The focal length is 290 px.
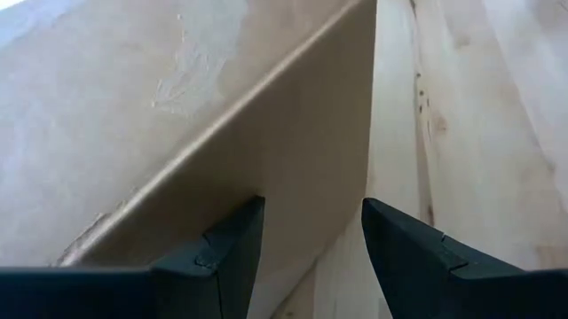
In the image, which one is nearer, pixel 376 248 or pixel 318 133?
pixel 376 248

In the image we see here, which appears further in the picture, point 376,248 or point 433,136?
point 433,136

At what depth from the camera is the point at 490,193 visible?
0.223 metres

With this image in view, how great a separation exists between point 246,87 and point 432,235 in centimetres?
6.7

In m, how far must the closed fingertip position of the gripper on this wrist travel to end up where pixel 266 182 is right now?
0.021

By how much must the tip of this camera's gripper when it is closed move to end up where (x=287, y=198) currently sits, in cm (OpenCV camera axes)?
(-0.9, -0.2, 2.3)

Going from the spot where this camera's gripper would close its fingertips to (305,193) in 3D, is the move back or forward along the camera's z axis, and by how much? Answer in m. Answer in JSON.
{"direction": "forward", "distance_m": 0.036}

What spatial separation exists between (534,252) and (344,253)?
0.129m

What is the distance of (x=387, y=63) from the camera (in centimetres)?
32.1

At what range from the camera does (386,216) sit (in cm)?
8.6

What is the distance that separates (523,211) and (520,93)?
12.5 cm

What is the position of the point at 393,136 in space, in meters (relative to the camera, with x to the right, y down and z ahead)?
(0.100, -0.023, 0.267)

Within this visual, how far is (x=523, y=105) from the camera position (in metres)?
0.261

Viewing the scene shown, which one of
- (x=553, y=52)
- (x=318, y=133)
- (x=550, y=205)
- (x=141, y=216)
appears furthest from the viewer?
(x=553, y=52)

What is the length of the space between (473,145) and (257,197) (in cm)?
22.6

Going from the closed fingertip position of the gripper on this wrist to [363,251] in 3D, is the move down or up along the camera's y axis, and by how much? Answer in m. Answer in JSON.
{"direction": "down", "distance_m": 0.048}

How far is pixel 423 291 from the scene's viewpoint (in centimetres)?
6.7

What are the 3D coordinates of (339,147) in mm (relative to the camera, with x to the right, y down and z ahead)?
(28, -8, 152)

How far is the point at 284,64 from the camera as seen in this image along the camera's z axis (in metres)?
0.092

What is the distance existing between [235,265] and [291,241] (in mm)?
96

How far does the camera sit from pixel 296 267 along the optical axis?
0.190m

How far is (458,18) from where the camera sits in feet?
1.123

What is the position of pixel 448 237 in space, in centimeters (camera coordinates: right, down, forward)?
(4.1, 1.9, 7.2)

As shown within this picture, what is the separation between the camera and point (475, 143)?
249mm

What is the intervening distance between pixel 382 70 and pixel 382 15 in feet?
0.353

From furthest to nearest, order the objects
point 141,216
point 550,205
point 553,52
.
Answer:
point 553,52 → point 550,205 → point 141,216
